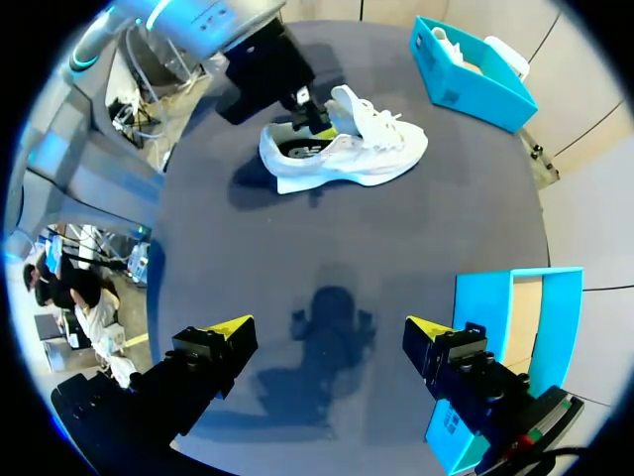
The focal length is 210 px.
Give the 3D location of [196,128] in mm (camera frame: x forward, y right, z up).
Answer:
(394, -344, 297)

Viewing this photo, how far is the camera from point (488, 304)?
11.85 inches

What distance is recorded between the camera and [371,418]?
0.284 metres

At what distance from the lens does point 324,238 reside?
340 millimetres

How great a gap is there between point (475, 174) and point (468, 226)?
5.04 inches

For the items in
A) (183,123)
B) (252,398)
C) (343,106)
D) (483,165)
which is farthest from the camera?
(183,123)

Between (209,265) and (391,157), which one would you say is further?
(209,265)

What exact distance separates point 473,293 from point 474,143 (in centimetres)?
34.2

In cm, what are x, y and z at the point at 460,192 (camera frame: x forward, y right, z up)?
(34.7, 25.5, 10.1)

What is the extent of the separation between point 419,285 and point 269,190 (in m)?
0.308

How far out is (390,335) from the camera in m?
0.312

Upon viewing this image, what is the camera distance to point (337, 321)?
1.045 feet

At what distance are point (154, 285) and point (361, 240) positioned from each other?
17.78 inches

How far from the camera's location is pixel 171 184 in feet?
1.211

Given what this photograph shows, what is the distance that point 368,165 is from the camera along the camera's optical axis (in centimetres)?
30.2

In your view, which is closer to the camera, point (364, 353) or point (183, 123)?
point (364, 353)

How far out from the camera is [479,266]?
0.323 m

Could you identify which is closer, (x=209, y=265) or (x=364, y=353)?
(x=364, y=353)

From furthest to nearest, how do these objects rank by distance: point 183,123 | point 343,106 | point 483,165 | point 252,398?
point 183,123, point 483,165, point 252,398, point 343,106

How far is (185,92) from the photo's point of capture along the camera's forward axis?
139.8cm

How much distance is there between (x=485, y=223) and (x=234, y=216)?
0.489 metres

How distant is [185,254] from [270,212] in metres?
0.199

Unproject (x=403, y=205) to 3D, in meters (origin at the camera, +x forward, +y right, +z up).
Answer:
(0.345, 0.127, 0.067)
